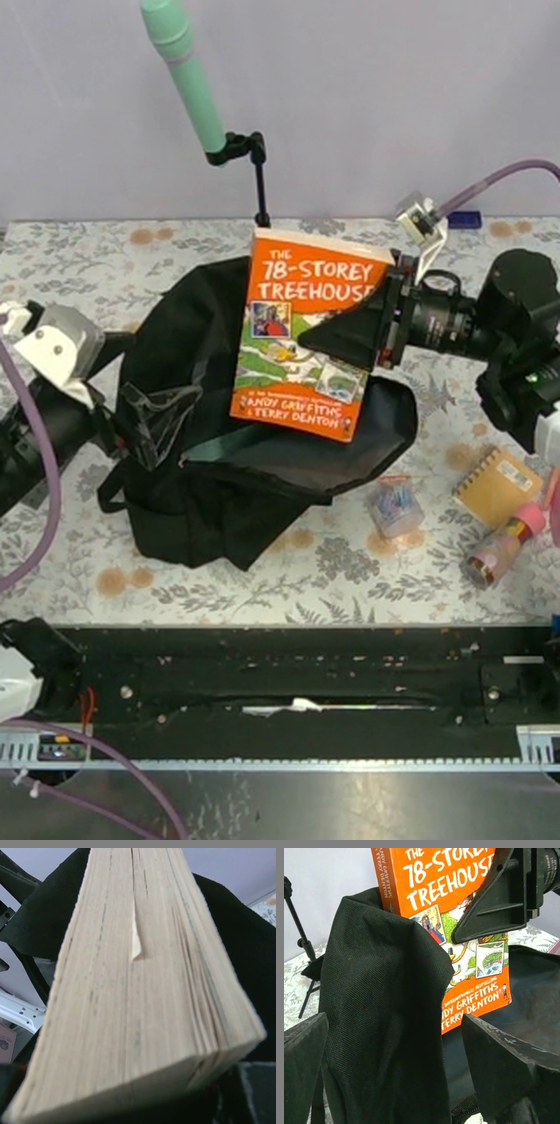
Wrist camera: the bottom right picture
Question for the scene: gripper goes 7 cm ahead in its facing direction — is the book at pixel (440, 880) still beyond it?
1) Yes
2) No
1
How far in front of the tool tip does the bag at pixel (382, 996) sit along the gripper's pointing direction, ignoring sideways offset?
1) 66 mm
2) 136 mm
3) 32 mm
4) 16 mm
3
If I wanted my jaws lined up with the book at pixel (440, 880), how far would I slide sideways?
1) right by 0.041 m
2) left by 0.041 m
1
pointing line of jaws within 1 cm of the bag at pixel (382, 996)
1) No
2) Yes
1
